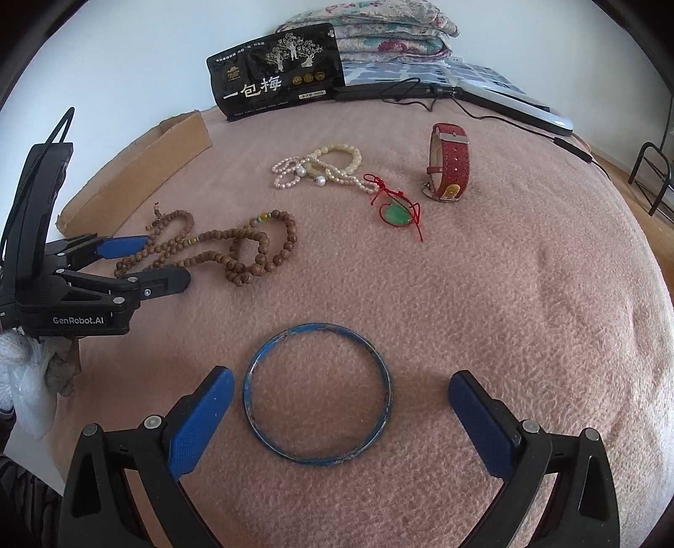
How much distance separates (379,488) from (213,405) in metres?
0.076

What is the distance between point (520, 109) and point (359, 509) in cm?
50.4

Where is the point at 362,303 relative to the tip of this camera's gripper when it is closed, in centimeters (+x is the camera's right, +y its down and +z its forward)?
(1.1, -3.1, 0.6)

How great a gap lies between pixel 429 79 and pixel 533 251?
667 mm

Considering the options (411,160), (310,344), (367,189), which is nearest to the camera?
(310,344)

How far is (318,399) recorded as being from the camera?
111mm

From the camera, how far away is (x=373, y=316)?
130 mm

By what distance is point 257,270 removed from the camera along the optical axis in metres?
0.151

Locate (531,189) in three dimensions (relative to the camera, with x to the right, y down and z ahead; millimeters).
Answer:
(173, -93, 172)

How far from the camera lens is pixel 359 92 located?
12.70 inches

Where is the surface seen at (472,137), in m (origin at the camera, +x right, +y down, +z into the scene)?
(0.156, -0.181, 0.232)

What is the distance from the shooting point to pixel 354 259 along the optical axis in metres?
0.151

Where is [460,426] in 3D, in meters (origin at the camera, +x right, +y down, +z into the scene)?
(0.054, 0.059, 0.095)

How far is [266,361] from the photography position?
0.408 ft

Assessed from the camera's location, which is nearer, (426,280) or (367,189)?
(426,280)

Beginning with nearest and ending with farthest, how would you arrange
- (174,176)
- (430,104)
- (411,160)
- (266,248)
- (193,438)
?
1. (193,438)
2. (266,248)
3. (411,160)
4. (174,176)
5. (430,104)

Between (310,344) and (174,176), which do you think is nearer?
(310,344)

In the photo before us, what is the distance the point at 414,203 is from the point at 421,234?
0.104 feet

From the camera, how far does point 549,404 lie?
0.289 feet

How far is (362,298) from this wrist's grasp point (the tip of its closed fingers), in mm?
36

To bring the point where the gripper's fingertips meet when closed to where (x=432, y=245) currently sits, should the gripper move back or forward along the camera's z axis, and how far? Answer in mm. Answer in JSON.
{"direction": "forward", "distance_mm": 20}

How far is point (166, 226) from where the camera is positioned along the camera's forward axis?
0.208 metres

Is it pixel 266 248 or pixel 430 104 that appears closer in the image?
pixel 266 248

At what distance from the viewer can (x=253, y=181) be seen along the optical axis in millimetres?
220

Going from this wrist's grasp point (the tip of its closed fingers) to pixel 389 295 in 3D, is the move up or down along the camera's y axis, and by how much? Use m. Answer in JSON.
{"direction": "up", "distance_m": 0.035}

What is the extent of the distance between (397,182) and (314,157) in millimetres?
92
